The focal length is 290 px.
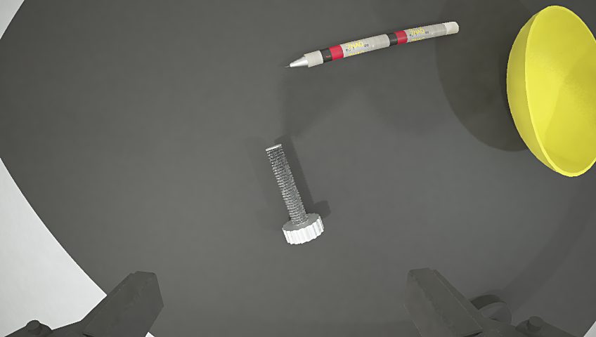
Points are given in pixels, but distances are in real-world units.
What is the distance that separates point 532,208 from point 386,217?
175 millimetres

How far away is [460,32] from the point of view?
0.21 m

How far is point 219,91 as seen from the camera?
20.6 centimetres

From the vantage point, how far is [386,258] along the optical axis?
0.23m

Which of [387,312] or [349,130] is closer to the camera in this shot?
[349,130]

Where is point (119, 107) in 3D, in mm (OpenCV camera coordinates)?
(-144, -49, 203)

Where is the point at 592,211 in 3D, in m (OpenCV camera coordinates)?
(0.395, 0.058, 0.248)

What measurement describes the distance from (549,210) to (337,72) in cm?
27.9

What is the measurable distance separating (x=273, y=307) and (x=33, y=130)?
28.3cm

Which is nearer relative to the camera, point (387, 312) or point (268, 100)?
point (268, 100)

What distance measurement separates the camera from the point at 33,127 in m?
0.20

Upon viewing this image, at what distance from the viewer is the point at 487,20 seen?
0.21 meters

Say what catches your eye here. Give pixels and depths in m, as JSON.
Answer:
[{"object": "pen", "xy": [374, 43], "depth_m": 0.197}, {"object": "bowl", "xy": [555, 90], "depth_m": 0.214}, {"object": "bolt", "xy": [300, 222], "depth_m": 0.205}]

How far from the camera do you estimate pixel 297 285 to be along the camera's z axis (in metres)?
0.23

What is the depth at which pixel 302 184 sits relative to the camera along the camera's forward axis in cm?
22.0

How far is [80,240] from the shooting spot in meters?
0.22

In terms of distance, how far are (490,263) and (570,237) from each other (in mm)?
147

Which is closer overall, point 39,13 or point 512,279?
point 39,13
